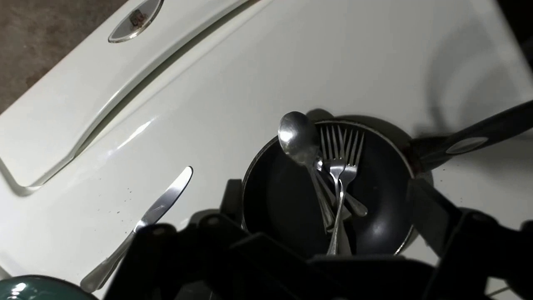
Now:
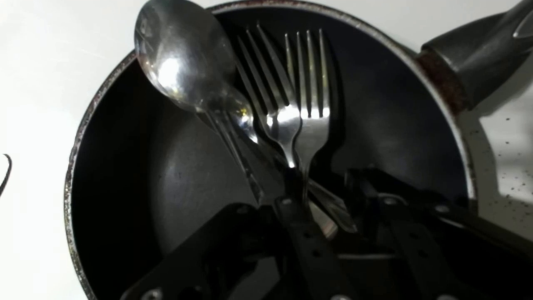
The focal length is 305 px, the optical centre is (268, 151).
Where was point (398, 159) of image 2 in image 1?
[388, 187]
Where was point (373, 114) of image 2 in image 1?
[381, 165]
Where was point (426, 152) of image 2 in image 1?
[401, 188]
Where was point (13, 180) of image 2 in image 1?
[191, 179]
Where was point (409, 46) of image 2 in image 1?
[404, 130]
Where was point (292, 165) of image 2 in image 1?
[337, 185]
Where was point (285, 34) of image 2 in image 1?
[346, 130]
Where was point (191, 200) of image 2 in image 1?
[284, 195]
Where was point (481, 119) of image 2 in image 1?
[432, 168]
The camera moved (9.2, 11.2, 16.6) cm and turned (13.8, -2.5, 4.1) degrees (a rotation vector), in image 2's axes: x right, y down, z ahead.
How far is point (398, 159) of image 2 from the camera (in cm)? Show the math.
In image 1: (388, 187)
Lens distortion: small
Corrected for the turn = (388, 187) rotated by (-13.8, 2.5, -4.1) degrees = (416, 257)
Disparity in y = 257 - 159 = 98 px
Pixels from centre = 257 - 151 = 106 px
Depth = (focal length * move down - pixels from centre * move ahead) / disparity = (305 * 11.2 - 106 * 16.6) / 98 = (3416 - 1759.6) / 98 = 1656.4 / 98 = 16.9 cm
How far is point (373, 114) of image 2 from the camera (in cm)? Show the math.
In image 1: (381, 165)
Lens distortion: small
Corrected for the turn = (381, 165) rotated by (-13.8, 2.5, -4.1) degrees = (405, 233)
Disparity in y = 233 - 114 = 119 px
Pixels from centre = 233 - 151 = 82 px
Depth = (focal length * move down - pixels from centre * move ahead) / disparity = (305 * 11.2 - 82 * 16.6) / 119 = (3416 - 1361.2) / 119 = 2054.8 / 119 = 17.3 cm
